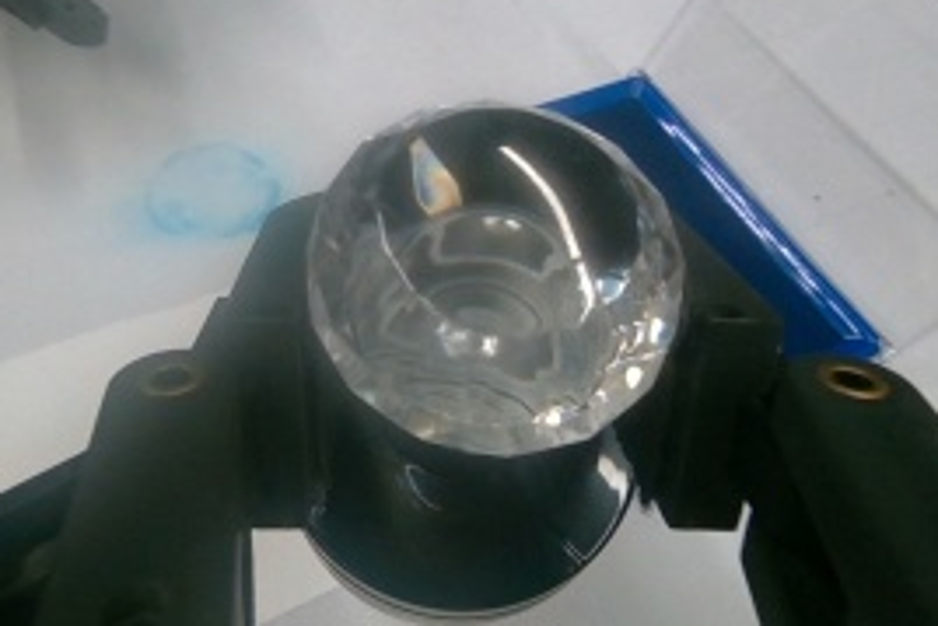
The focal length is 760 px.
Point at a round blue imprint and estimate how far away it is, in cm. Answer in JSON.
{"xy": [218, 187], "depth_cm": 27.9}
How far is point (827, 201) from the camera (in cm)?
28.4
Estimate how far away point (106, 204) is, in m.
0.273
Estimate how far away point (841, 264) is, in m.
0.267
